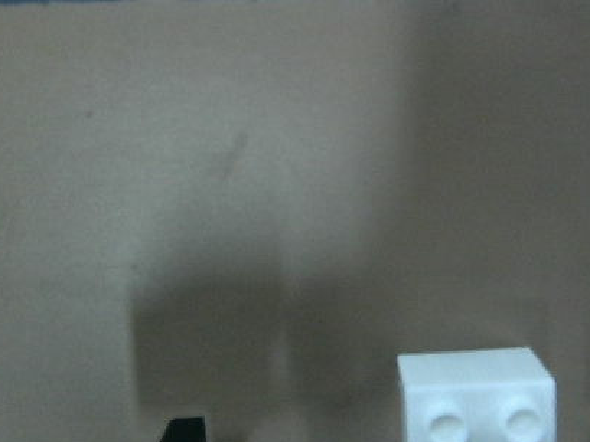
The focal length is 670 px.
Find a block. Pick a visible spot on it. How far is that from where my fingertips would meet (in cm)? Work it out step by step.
Where the fingertips would meet: at (404, 425), depth ≈ 16.0 cm
Block: at (479, 406), depth ≈ 14.4 cm
Forward = object depth − fingertip depth = 14.4 − 16.0 = -1.6 cm
Right of the fingertips ≈ 1.5 cm
Down from the fingertips ≈ -1.0 cm
Straight-line distance = √(forward² + right² + down²) = √((-1.6)² + 1.5² + (-1.0)²) = 2.4 cm
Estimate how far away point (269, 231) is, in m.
0.162
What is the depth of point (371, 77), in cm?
15.7
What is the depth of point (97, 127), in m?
0.158
